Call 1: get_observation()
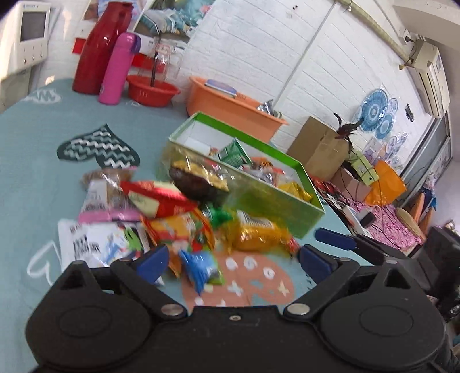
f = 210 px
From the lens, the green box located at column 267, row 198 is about 13 inches away.
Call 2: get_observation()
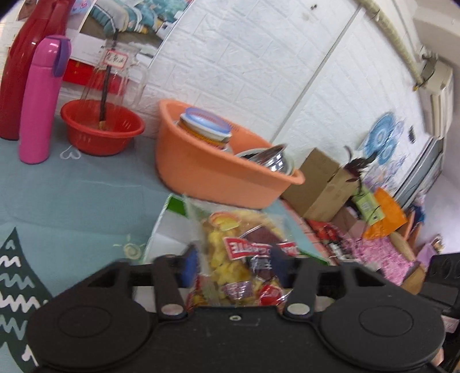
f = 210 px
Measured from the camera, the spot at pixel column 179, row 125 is 15 inches away.
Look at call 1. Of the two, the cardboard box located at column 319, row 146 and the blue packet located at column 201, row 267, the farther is the cardboard box.
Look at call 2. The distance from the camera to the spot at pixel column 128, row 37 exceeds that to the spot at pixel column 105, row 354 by 11 inches.
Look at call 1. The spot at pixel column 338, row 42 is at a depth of 28 inches.
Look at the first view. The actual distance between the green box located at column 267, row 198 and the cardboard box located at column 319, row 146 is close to 28 inches.
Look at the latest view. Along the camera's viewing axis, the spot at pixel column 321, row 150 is 32 inches out.
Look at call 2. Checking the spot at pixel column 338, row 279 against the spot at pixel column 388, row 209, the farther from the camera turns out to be the spot at pixel column 388, row 209.
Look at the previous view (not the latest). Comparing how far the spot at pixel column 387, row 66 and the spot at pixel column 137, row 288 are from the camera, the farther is the spot at pixel column 387, row 66.
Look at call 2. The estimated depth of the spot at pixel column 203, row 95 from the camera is 20 inches.
